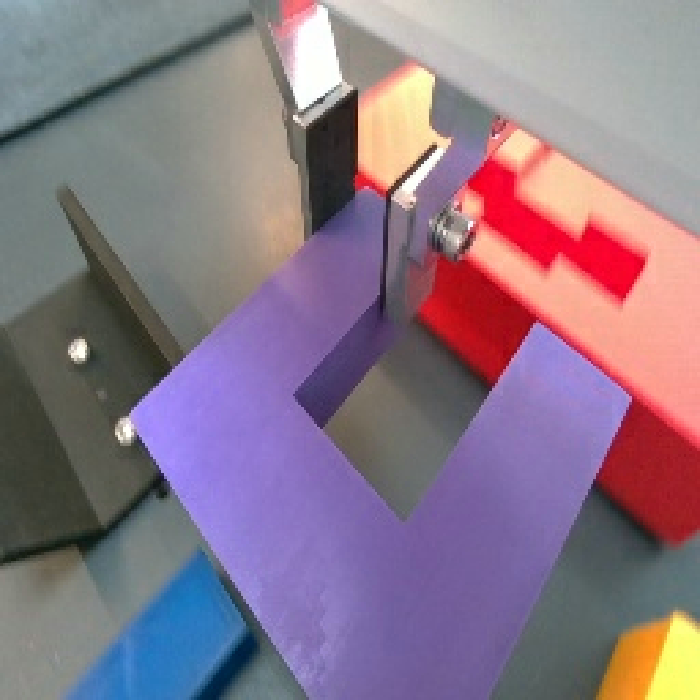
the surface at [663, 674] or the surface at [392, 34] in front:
the surface at [392, 34]
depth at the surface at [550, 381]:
5 inches
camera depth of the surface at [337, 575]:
4 inches
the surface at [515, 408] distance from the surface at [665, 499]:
4 inches
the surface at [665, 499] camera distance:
7 inches
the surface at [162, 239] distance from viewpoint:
11 inches
